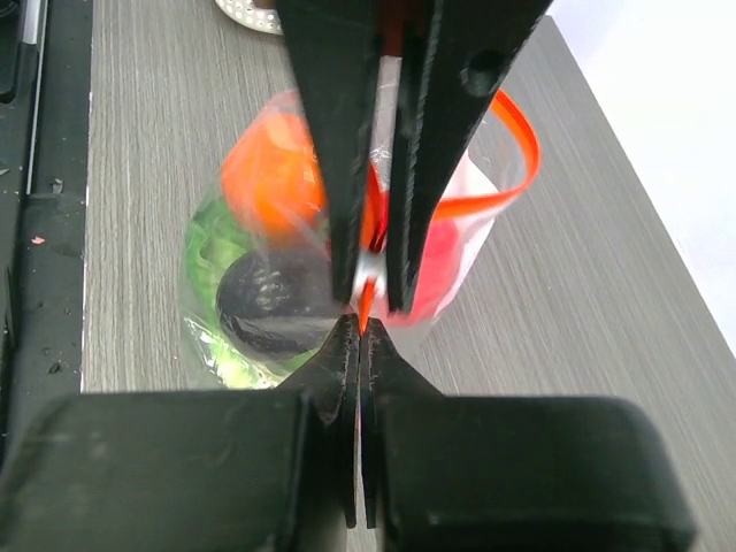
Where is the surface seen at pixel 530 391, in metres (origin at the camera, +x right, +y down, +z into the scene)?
(0.151, 0.109, 0.420)

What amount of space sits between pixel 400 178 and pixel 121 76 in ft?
1.35

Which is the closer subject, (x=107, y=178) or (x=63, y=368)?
(x=63, y=368)

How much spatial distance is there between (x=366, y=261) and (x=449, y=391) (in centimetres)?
28.8

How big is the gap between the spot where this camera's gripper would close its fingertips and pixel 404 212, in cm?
5.4

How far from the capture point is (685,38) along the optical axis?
1.948 feet

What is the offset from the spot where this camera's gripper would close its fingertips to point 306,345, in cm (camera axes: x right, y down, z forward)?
(-2.6, 1.4, 5.7)

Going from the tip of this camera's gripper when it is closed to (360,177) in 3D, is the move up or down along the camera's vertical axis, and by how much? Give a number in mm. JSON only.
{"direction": "up", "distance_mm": 41}

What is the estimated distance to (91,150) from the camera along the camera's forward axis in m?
0.36

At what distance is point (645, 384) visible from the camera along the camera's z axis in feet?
1.57

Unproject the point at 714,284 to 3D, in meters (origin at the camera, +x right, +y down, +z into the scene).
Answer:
(0.446, 0.012, 0.576)

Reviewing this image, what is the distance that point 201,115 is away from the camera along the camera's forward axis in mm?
419

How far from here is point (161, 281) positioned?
0.34 metres

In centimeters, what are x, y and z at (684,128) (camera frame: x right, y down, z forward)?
(42.4, -19.8, 59.9)

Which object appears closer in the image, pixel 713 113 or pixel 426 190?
pixel 426 190

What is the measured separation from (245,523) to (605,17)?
2.878 ft

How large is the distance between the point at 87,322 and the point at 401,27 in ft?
1.02

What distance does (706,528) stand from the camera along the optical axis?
0.42 metres

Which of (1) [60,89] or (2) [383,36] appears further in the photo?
(1) [60,89]

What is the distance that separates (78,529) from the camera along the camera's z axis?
1.15 inches

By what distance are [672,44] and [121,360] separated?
2.483 feet

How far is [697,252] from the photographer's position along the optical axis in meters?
0.59

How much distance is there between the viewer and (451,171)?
0.10 meters

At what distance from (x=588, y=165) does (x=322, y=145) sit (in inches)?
24.59

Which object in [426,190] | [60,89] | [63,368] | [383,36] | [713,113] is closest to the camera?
[383,36]

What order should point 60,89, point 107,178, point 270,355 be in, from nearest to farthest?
point 270,355 → point 107,178 → point 60,89

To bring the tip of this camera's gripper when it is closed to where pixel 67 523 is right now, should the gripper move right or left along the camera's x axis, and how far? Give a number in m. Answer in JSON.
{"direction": "left", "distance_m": 0.017}
